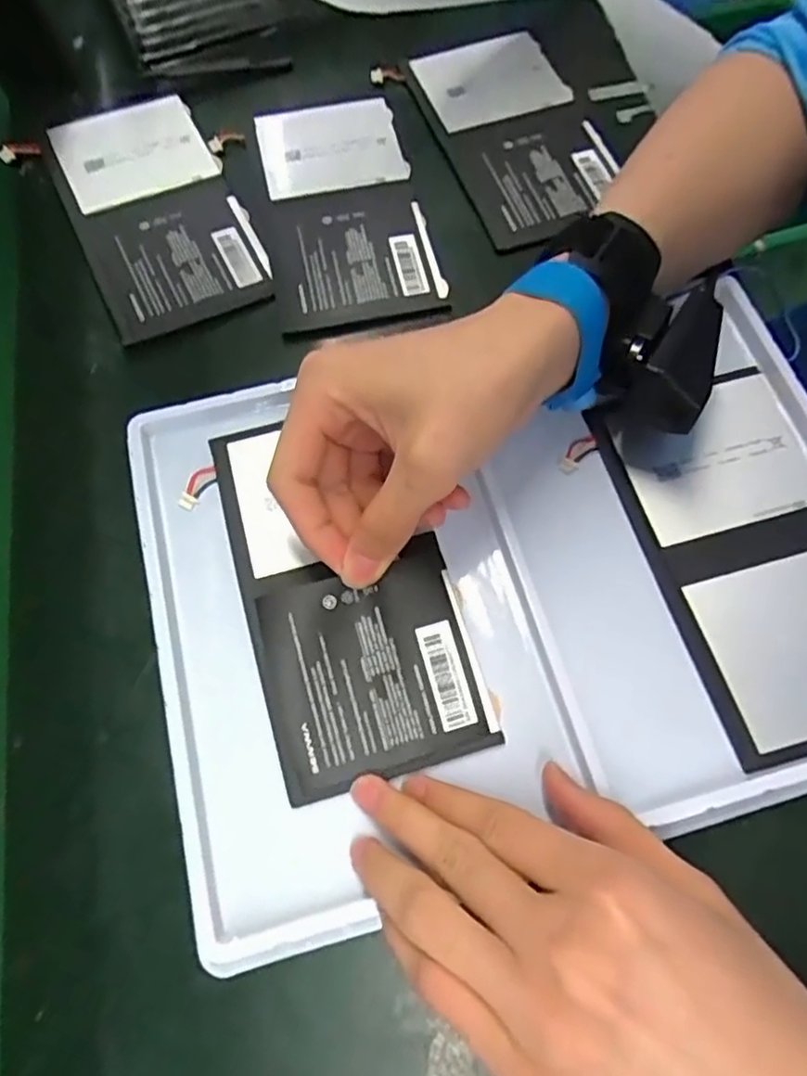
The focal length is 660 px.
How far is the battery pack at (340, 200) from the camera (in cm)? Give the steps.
Edge pixels: (331, 103), (368, 323)
Actual size ≈ 12.6 cm
Apparent size = √((368 − 331)² + (323 − 103)²) = 223 px
Depth = focal length × actual size / apparent size = 660 × 12.6 / 223 = 37.3 cm
